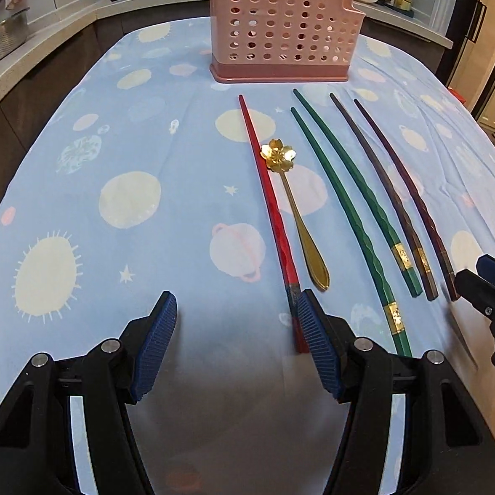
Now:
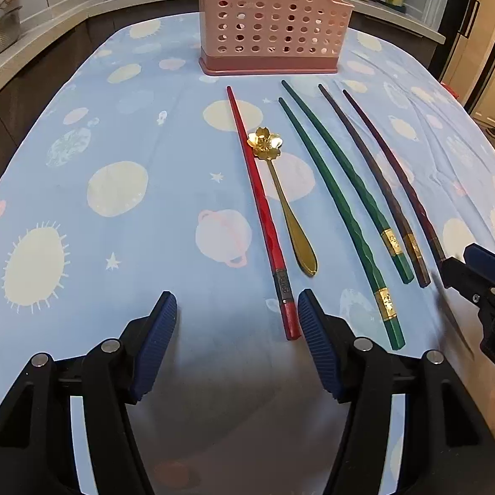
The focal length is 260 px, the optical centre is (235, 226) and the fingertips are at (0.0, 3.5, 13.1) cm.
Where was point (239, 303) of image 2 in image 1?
[252, 316]
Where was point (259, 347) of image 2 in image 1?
[268, 358]
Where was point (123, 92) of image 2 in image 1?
[134, 99]
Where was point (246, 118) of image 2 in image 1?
[259, 128]
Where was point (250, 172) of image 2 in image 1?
[264, 185]
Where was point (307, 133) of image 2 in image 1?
[319, 144]
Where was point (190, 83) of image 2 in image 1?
[201, 90]
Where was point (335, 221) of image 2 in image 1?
[347, 235]
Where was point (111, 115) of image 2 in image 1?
[122, 122]
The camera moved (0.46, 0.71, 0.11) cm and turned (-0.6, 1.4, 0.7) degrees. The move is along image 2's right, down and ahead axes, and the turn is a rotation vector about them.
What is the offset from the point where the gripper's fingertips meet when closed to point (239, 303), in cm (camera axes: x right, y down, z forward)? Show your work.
In image 1: (252, 316)
Lens distortion: too large to triangulate
Depth: about 13.7 cm
Right of the camera = (x - centre x) * depth / focal length = (239 - 235) * 13.7 / 260 = 0.2 cm
Down from the camera = (y - centre y) * depth / focal length = (303 - 226) * 13.7 / 260 = 4.1 cm
Offset = (right, down, depth) - fingertips = (0.2, 4.1, 13.7) - (0.0, 3.5, 13.1) = (0.2, 0.6, 0.6) cm
Is that point where the fingertips would close? yes
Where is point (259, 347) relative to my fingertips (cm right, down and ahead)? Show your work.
In image 1: (268, 358)
Lens distortion: too large to triangulate
Depth: about 12.5 cm
Right of the camera: about 1.2 cm
Down from the camera: about 6.4 cm
Offset = (right, down, depth) - fingertips = (1.2, 6.4, 12.5) - (0.0, 3.5, 13.1) = (1.2, 2.9, -0.6) cm
Is that point where the fingertips would close? no
